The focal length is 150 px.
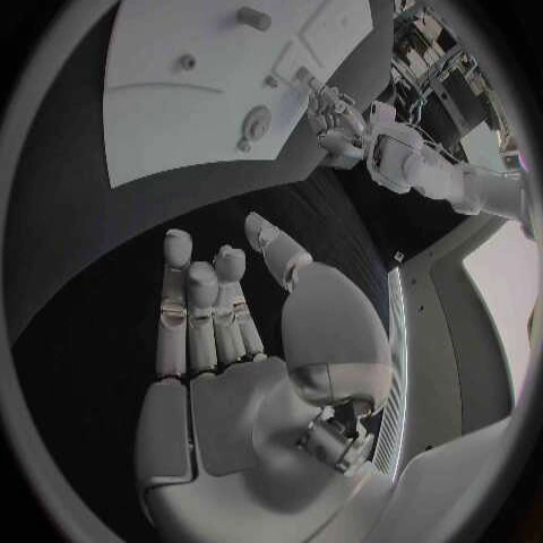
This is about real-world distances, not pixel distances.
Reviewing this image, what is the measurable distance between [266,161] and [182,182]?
0.799 feet

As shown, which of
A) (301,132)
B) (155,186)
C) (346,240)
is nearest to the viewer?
(155,186)

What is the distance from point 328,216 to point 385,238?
52.77 inches

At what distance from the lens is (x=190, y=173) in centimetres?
23.7

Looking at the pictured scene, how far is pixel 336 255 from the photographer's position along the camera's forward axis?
145.1 centimetres

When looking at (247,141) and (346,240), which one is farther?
(346,240)

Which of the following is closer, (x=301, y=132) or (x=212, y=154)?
(x=212, y=154)

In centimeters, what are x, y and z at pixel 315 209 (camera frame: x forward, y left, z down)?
(139.5, -46.6, -47.3)

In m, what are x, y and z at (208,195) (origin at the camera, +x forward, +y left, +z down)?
(0.328, 0.135, -0.142)

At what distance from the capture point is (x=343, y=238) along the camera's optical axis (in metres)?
1.57

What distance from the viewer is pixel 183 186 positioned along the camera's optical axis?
0.25 meters

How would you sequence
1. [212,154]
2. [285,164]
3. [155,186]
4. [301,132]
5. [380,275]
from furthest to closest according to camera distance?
1. [380,275]
2. [285,164]
3. [301,132]
4. [212,154]
5. [155,186]

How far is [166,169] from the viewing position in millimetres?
183

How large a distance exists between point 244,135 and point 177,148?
0.12m

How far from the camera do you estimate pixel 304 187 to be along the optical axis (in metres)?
1.38

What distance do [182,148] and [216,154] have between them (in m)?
0.07

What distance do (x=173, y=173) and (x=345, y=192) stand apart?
2.13 meters

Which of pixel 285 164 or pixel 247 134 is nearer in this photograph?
pixel 247 134

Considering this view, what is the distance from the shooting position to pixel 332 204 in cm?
156.9

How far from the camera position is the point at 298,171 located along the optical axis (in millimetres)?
608

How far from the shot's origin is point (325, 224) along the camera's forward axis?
1440 mm

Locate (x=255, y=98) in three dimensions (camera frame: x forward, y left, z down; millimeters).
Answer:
(189, 19, -224)

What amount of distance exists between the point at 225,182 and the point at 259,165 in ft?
0.36
